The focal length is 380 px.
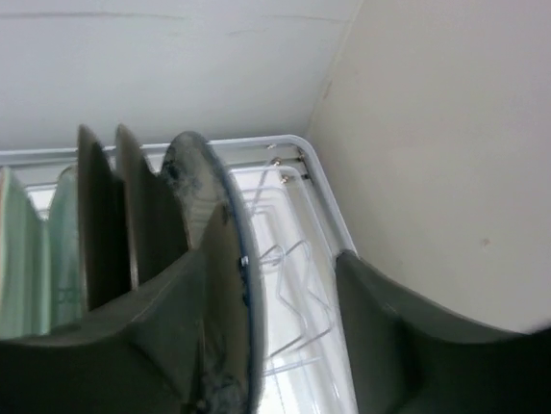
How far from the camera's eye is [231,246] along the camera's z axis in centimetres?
17.2

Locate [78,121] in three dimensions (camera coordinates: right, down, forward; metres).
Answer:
(-0.222, -0.096, 0.422)

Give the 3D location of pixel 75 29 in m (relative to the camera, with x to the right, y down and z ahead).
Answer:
(-0.182, -0.162, 0.340)

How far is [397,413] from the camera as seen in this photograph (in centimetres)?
7.7

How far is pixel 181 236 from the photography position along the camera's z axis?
0.647 ft

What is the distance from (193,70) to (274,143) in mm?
148

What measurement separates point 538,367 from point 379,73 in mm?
406

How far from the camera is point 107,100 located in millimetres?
414

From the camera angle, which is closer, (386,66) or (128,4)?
(128,4)

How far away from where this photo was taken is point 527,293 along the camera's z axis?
29.3 cm

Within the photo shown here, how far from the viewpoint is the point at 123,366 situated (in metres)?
0.068

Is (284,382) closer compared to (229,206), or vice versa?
(229,206)

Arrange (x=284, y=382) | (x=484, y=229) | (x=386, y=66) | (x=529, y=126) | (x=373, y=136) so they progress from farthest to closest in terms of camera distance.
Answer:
(x=373, y=136), (x=386, y=66), (x=284, y=382), (x=484, y=229), (x=529, y=126)

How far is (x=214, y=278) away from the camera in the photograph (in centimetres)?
17.8

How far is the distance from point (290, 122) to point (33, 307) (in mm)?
424

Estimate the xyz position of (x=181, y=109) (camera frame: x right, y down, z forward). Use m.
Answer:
(-0.114, -0.119, 0.458)

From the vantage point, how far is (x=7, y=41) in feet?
1.082

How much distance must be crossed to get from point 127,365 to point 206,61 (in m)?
0.396

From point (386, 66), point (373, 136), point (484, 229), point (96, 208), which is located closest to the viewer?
point (96, 208)

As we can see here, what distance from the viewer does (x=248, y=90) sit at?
468 millimetres

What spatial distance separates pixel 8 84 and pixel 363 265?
0.398 meters

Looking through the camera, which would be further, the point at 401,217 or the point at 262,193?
the point at 262,193

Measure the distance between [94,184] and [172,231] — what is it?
42 mm
